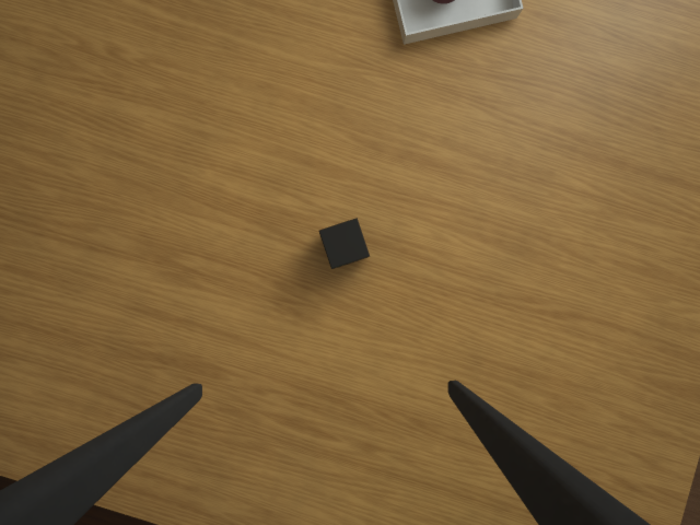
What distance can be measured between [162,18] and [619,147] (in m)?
0.55

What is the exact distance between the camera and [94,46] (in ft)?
1.29

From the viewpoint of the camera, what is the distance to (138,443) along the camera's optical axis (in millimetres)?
89

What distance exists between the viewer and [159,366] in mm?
386

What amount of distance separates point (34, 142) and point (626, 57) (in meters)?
0.69

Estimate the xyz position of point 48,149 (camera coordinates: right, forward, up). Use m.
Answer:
(-0.345, 0.391, 0.130)

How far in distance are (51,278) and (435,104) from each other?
0.48m

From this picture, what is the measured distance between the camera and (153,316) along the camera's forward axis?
387mm

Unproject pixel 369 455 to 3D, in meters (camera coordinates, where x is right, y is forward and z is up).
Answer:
(0.022, 0.384, -0.218)

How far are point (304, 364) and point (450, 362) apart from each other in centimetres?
16.5

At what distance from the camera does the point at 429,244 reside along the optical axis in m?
0.39

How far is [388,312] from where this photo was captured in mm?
388

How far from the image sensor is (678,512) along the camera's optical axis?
384mm

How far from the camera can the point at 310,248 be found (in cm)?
38.9
